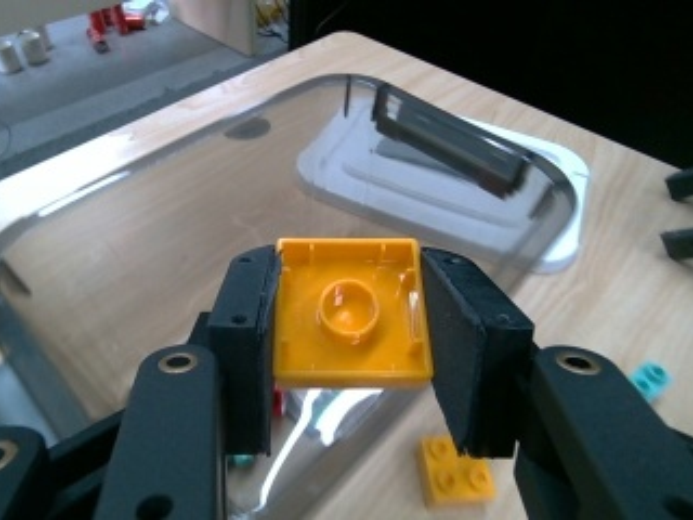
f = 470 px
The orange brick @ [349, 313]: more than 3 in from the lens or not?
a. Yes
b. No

a. Yes

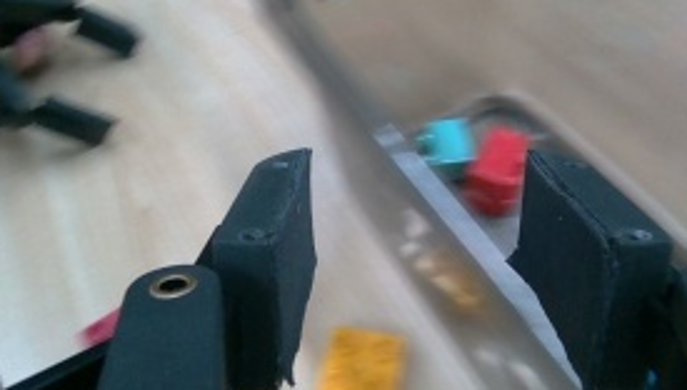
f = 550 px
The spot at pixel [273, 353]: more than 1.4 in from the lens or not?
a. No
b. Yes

b. Yes

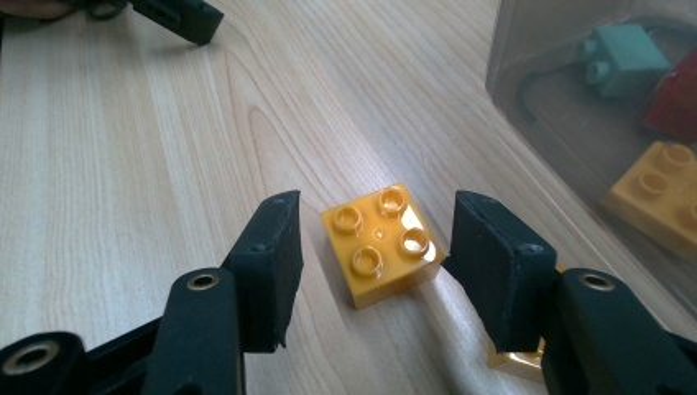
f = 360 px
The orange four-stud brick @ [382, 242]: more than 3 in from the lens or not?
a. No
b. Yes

b. Yes

